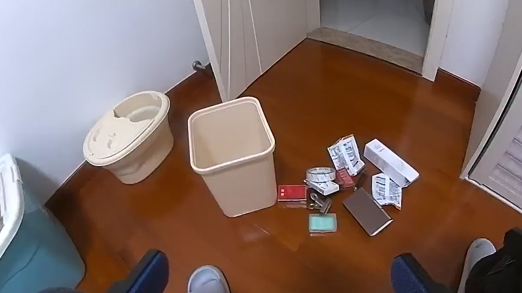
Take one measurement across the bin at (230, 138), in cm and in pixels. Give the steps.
Physical size ≈ 33.5 cm
Edges: (218, 104), (250, 212)
Size in the image = √((250 - 218)² + (212 - 104)²) = 113 px
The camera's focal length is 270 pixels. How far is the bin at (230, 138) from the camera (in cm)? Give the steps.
Depth = focal length × physical size / size in the image = 270 × 33.5 / 113 = 80.0 cm
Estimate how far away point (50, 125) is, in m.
0.76
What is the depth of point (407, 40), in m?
1.51
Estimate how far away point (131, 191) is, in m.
0.94
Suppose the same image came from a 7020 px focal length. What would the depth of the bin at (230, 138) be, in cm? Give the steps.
Depth = focal length × physical size / size in the image = 7020 × 33.5 / 113 = 2081.2 cm
